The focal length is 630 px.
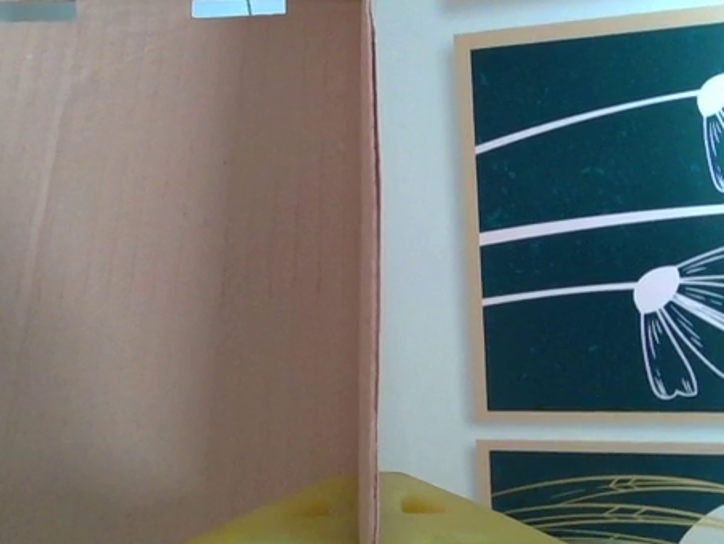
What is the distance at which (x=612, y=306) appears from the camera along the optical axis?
1.667 ft

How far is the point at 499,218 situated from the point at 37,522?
0.421 meters

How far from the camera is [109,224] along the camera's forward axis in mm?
136

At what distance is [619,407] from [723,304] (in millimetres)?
119

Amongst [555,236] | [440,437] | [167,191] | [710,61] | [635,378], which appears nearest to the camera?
[167,191]

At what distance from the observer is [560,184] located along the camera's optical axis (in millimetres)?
478

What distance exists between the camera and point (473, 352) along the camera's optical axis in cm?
54.4

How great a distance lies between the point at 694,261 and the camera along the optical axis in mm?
483

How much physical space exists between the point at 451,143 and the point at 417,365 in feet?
0.645

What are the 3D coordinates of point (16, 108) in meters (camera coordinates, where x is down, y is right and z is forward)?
(-0.037, -0.078, 0.140)

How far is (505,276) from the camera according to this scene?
1.685 ft

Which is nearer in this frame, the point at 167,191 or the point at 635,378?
the point at 167,191

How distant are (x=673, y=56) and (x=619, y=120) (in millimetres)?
53

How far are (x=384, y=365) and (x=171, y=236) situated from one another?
442 millimetres

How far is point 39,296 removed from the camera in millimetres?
133

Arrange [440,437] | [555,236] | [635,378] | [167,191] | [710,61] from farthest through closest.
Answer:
[440,437] > [635,378] > [555,236] > [710,61] > [167,191]

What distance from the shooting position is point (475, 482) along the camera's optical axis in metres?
0.598

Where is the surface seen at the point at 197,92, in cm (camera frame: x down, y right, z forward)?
(-4.0, -3.7, 14.1)

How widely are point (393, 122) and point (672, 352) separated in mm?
292

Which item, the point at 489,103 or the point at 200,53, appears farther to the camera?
the point at 489,103

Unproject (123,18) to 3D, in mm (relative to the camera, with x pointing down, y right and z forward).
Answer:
(-58, -54, 143)

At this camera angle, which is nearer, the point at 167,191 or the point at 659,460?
the point at 167,191

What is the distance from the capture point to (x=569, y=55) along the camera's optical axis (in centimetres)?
44.2
